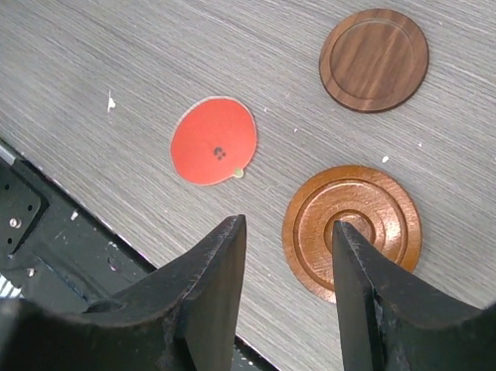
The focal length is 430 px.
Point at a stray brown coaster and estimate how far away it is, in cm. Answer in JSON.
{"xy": [351, 193], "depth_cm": 34.2}
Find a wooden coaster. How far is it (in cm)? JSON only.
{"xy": [374, 54], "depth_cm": 35.5}
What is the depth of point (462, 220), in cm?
32.4
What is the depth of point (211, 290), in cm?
8.9
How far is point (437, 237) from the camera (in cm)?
32.7
